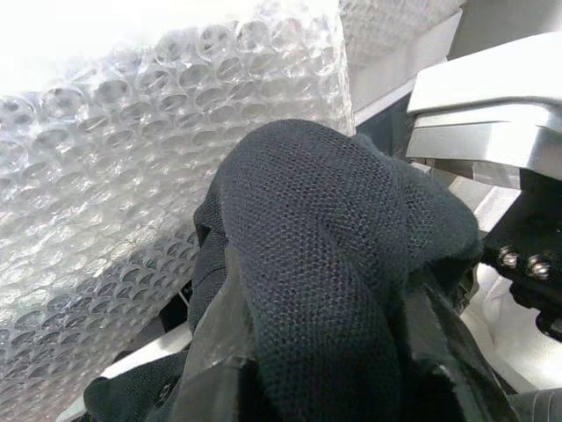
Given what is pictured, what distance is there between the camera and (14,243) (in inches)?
4.12

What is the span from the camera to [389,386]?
0.186 ft

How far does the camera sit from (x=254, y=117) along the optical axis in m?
0.115

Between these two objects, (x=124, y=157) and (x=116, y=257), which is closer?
(x=124, y=157)

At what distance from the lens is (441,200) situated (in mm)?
74

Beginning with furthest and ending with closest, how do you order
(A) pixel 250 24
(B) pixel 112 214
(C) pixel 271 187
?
(B) pixel 112 214
(A) pixel 250 24
(C) pixel 271 187

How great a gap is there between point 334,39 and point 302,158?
2.50 inches

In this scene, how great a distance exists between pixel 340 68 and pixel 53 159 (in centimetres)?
8.9

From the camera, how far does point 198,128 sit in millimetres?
108

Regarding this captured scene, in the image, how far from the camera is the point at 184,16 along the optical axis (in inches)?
3.35

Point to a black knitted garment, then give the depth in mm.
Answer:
(326,229), 58 mm

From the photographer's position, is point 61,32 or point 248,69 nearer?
point 61,32

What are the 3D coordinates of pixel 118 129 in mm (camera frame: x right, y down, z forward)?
(-45, -21, 95)

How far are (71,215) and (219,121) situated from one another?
54 millimetres

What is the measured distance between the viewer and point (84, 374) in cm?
17.2

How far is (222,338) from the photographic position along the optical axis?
61mm

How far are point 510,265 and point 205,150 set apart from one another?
105 millimetres

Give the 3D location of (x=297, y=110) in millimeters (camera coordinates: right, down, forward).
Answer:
(4, -34, 120)
